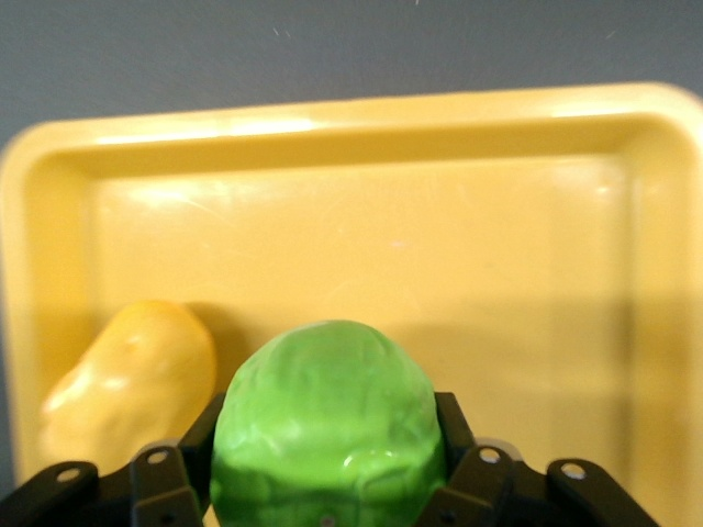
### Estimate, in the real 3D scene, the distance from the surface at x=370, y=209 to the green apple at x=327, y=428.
Best guess: 0.131 meters.

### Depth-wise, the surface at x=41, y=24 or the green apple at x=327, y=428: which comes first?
I'd say the green apple at x=327, y=428.

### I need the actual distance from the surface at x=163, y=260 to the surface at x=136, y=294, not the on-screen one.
Around 0.025 meters.

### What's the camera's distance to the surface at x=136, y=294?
Depth: 0.237 meters.

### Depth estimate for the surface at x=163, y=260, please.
Roughly 0.234 meters from the viewpoint.

